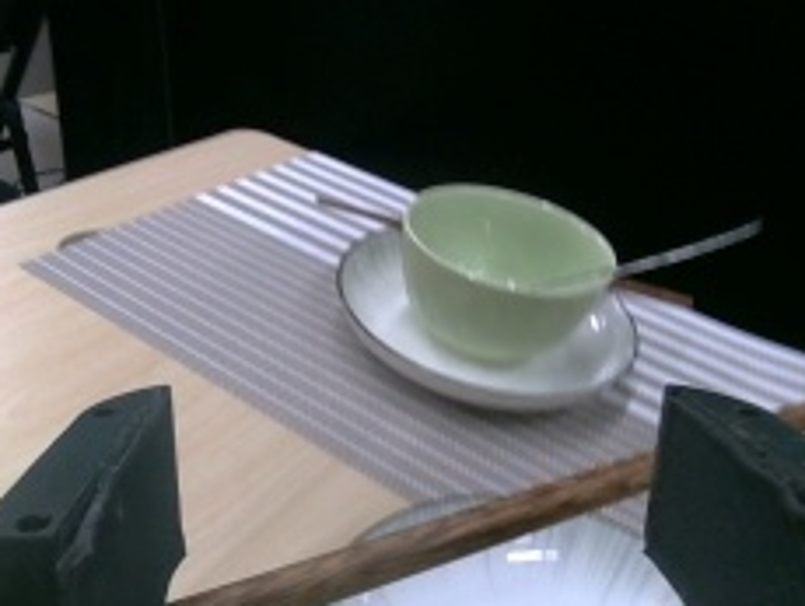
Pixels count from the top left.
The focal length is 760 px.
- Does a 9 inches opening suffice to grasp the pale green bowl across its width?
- yep
